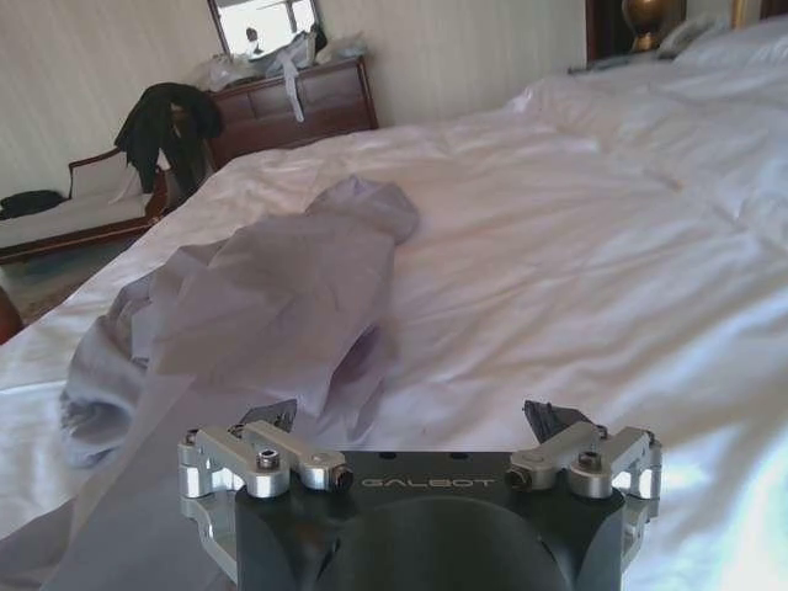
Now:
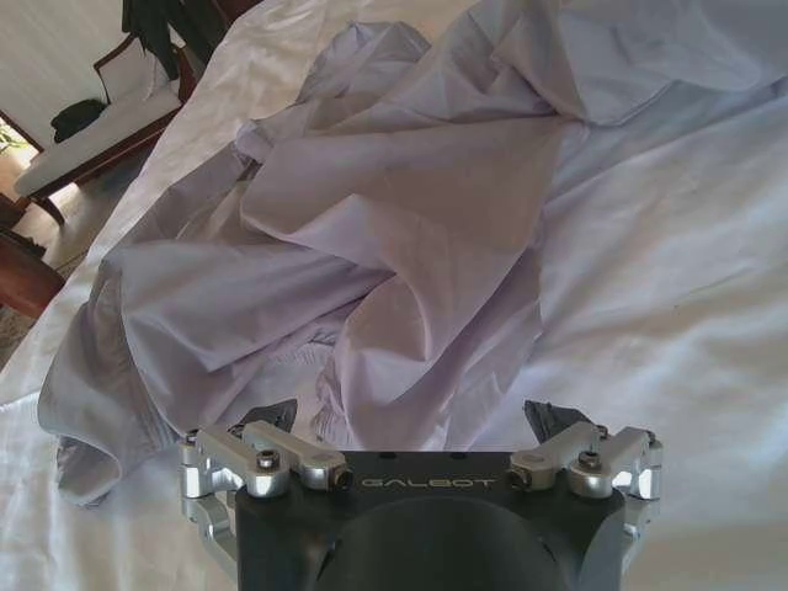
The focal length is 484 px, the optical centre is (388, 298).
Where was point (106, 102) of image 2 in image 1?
[67, 197]
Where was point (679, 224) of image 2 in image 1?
[566, 316]
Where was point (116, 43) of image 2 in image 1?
[99, 152]
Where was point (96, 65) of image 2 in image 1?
[71, 165]
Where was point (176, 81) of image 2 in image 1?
[148, 195]
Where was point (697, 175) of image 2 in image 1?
[578, 294]
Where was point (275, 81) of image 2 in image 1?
[273, 205]
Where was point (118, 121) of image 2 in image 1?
[75, 215]
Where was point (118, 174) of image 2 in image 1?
[52, 263]
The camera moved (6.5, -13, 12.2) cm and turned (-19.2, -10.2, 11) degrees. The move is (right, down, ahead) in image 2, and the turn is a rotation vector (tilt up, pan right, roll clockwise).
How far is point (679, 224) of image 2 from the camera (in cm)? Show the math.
Same point in image 1: (566, 316)
Lens distortion: small
Corrected for the turn = (566, 316) rotated by (19.2, 10.2, -11) degrees = (670, 94)
Shift in y = 94 - 224 = -130 px
Pixels from centre = 94 - 298 = -204 px
Depth = (focal length · move down - pixels from centre · move ahead) / shift = (484 · (-13) - (-204) · 12.2) / (-130) = (-6292 - (-2488.8)) / (-130) = -3803.2 / (-130) = 29.3 cm
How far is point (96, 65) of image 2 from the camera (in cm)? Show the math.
Same point in image 1: (71, 165)
Lens distortion: small
Corrected for the turn = (71, 165) rotated by (19.2, 10.2, -11) degrees = (115, 54)
Shift in x = 115 - 96 = 19 px
Pixels from centre = 115 - 388 = -273 px
Depth = (focal length · move right - pixels from centre · move ahead) / shift = (484 · 6.5 - (-273) · 12.2) / 19 = (3146 - (-3330.6)) / 19 = 6476.6 / 19 = 340.9 cm
